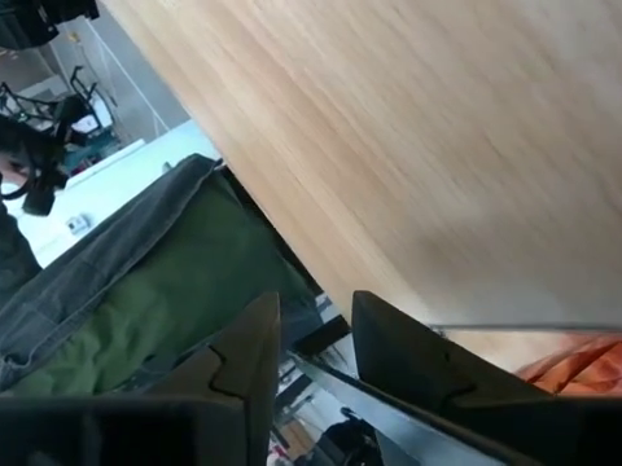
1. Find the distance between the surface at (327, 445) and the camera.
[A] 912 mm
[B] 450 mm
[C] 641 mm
[C]
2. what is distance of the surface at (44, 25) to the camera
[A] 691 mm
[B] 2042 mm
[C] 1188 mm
[A]
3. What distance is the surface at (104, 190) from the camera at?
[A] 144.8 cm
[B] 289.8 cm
[B]
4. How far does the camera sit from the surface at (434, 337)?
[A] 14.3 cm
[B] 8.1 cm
[B]
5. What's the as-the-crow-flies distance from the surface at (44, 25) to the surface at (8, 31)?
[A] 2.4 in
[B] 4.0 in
[A]
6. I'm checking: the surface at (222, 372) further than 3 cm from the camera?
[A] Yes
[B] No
[A]
